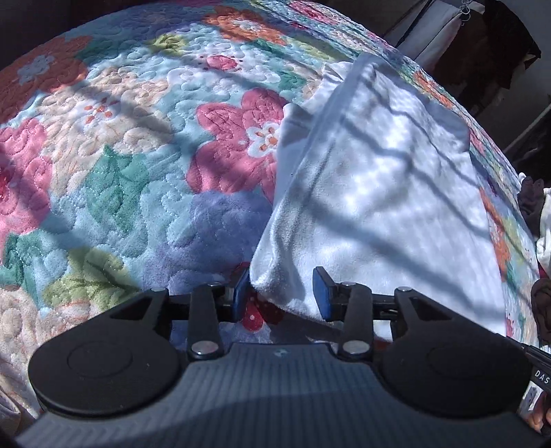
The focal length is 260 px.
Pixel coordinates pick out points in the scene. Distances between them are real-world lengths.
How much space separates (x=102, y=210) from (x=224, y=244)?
0.096 meters

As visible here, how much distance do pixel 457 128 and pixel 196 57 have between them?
0.506 m

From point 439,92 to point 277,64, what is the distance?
0.649 m

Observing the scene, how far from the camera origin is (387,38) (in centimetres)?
103.4

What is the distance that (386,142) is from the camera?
10.94 inches

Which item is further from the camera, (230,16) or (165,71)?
(230,16)

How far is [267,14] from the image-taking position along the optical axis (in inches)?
17.85

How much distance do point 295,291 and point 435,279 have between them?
150 millimetres

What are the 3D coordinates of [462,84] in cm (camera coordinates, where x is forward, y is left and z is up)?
(86.9, -86.9, 60.3)

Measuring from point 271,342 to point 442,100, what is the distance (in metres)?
0.780

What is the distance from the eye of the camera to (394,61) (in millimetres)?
593

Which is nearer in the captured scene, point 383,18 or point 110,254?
point 110,254

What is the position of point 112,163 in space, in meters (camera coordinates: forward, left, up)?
(0.172, 0.133, 0.039)

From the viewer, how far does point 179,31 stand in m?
0.304

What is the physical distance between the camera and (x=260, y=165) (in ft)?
0.738

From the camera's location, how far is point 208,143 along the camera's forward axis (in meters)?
0.219

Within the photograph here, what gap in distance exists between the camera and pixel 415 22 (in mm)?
838

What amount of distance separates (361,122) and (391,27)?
1.242m

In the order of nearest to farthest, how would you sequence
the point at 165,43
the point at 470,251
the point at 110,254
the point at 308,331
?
1. the point at 110,254
2. the point at 308,331
3. the point at 470,251
4. the point at 165,43

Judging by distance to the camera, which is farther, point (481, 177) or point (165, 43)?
point (481, 177)

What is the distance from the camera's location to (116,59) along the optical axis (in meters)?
0.236

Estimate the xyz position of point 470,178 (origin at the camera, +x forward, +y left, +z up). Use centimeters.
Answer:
(36.1, -34.1, 6.0)

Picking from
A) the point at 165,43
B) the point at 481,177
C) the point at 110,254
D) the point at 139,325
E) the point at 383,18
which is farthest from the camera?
the point at 383,18
